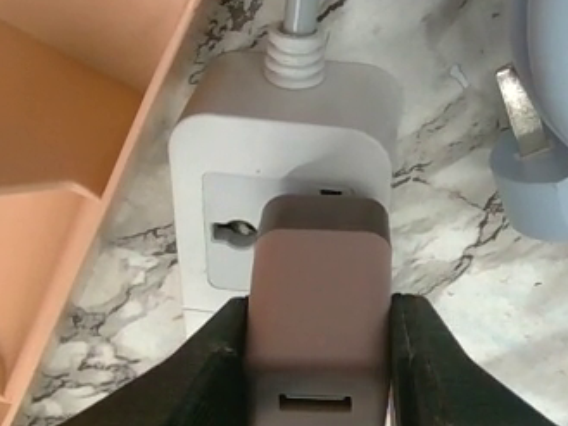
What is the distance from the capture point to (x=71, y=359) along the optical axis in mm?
259

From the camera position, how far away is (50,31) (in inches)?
7.25

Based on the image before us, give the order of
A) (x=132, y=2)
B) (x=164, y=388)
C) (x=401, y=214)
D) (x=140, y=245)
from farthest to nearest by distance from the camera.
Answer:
(x=140, y=245), (x=401, y=214), (x=132, y=2), (x=164, y=388)

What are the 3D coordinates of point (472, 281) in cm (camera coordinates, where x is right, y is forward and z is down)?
(5.4, 20.8, 2.0)

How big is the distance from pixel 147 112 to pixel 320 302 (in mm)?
49

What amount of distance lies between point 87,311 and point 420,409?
0.174m

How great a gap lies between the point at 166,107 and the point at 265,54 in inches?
1.14

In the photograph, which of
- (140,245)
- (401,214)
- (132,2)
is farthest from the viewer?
(140,245)

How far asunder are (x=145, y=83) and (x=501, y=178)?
0.089 metres

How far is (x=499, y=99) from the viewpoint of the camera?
17.5 cm

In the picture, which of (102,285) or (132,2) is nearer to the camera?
(132,2)

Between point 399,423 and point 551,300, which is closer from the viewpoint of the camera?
point 399,423

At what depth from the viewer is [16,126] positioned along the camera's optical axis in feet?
0.530

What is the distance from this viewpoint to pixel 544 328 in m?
0.214

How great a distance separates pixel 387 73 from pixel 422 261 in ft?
0.190

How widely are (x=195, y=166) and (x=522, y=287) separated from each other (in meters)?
0.101

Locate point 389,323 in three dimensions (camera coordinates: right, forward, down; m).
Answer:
(0.019, 0.131, 0.019)

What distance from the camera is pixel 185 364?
0.344 feet

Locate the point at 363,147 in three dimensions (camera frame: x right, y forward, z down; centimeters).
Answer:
(1.7, 15.6, -1.4)

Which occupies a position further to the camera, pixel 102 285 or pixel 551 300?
pixel 102 285

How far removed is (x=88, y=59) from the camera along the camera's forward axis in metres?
0.187

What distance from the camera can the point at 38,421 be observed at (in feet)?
0.927

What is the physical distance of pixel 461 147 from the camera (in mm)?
184
